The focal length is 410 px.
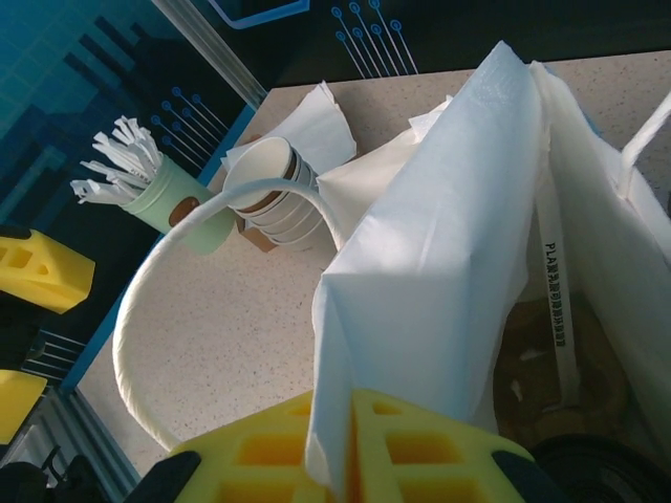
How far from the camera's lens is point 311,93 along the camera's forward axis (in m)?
0.666

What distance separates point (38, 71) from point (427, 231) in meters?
0.800

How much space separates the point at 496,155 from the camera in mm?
133

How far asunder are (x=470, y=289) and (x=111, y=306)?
0.862m

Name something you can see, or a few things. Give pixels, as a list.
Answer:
- narrow white strip (555, 304)

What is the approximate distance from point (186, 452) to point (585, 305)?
0.329 metres

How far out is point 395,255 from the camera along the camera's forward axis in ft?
0.390

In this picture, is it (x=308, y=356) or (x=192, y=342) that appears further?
(x=192, y=342)

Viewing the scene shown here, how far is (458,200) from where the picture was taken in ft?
0.413

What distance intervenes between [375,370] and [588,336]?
0.268m

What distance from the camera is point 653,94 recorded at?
418 mm

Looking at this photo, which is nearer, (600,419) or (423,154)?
(423,154)

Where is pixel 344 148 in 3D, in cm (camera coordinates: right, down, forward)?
(1.0, -14.5, 55.5)

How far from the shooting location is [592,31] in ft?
1.503

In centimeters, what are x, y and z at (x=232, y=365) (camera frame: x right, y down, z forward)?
(-14.0, 14.7, 54.9)

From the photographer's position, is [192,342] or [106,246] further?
[106,246]

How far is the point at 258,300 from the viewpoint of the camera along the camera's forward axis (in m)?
0.584

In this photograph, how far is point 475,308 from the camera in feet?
0.417
